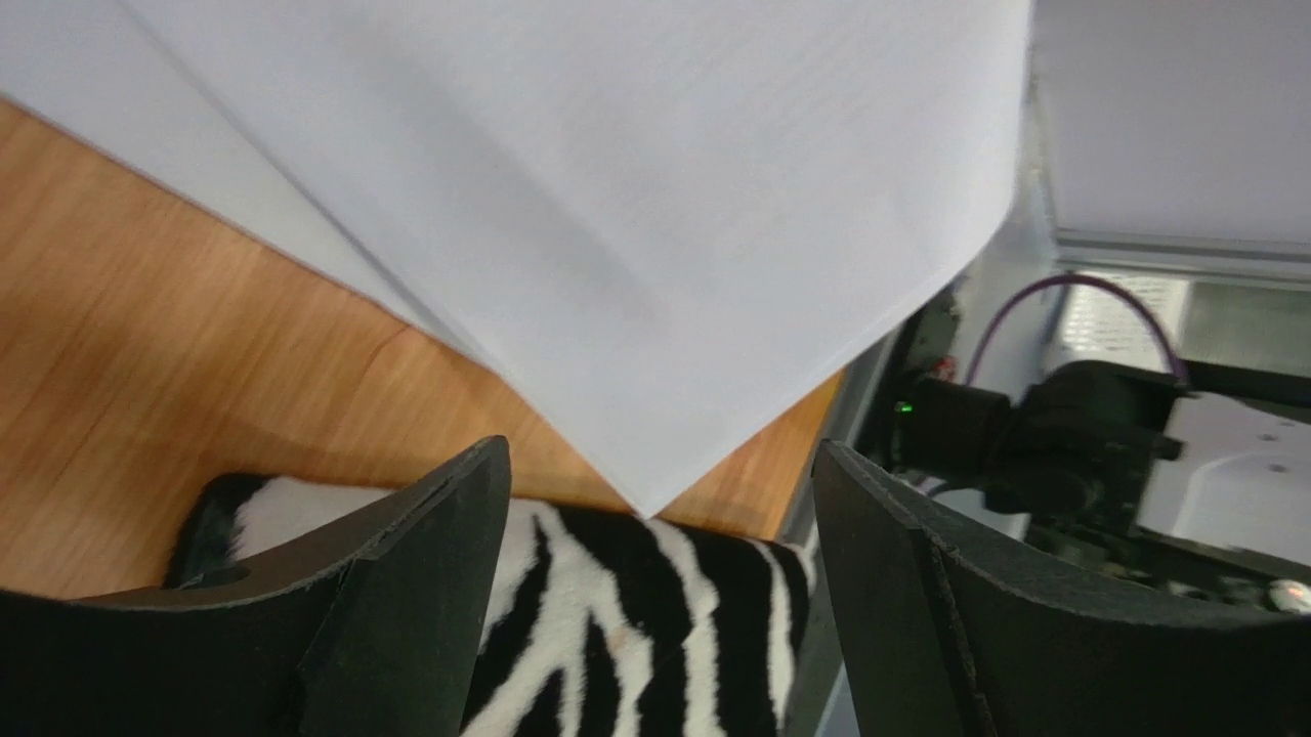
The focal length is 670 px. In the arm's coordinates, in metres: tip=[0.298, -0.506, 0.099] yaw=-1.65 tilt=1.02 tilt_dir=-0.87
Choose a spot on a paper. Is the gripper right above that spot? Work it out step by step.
Paper: pixel (88, 75)
Where the gripper would land: (463, 397)
Gap right in the image: about -0.076 m
Gap up in the image: about 0.078 m
Image right, in the arm's axes = (cos(yaw), sin(yaw)) = (cos(-1.65), sin(-1.65)) = (-0.079, -0.997)
Image up, in the arm's axes = (-sin(yaw), cos(yaw)) = (0.997, -0.079)
Move = gap right * image right + gap up * image up = -0.076 * (-0.079, -0.997) + 0.078 * (0.997, -0.079) = (0.084, 0.070) m
New position = tip + move = (0.298, -0.506) + (0.084, 0.070) = (0.382, -0.436) m
Length of the move = sqrt(0.084^2 + 0.070^2) = 0.109 m
Lined up (within 0.02 m)? 0.109 >= 0.02, so no
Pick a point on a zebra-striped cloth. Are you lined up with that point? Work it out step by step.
Zebra-striped cloth: pixel (643, 625)
Where the gripper would land: (463, 397)
Gap right in the image: about 0.038 m
Gap up in the image: about -0.079 m
Image right, in the arm's axes = (cos(yaw), sin(yaw)) = (cos(-1.65), sin(-1.65)) = (-0.079, -0.997)
Image up, in the arm's axes = (-sin(yaw), cos(yaw)) = (0.997, -0.079)
Move = gap right * image right + gap up * image up = 0.038 * (-0.079, -0.997) + (-0.079) * (0.997, -0.079) = (-0.082, -0.032) m
New position = tip + move = (0.298, -0.506) + (-0.082, -0.032) = (0.216, -0.538) m
Length of the move = sqrt((-0.082)^2 + (-0.032)^2) = 0.088 m
Lined up (within 0.02 m)? 0.088 >= 0.02, so no
